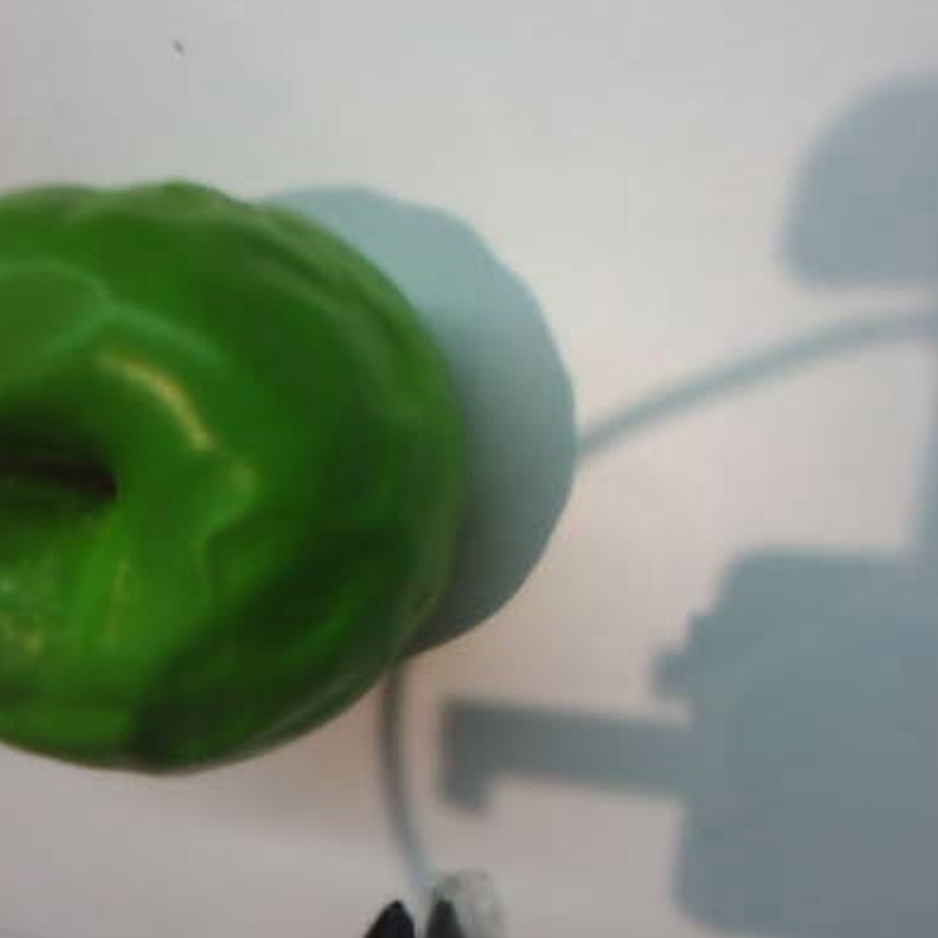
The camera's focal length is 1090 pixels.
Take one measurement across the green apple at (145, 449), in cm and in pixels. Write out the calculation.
Physical size ≈ 7.1 cm
Edges: (145, 185), (145, 768)
Apparent size = 768 - 185 = 583 px
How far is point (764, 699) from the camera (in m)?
0.174
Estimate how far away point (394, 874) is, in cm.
19.6
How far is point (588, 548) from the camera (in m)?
0.179
